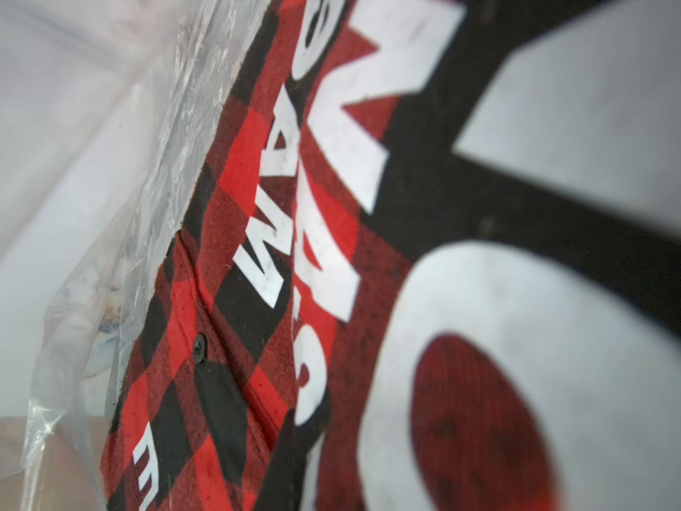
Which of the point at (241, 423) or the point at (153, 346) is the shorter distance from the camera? the point at (241, 423)
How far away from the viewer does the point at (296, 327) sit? 0.101 meters
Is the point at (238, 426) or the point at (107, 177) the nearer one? the point at (238, 426)
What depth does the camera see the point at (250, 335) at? 0.133 meters
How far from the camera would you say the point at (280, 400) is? 0.109 meters
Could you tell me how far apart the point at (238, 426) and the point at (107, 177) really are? 0.592 meters
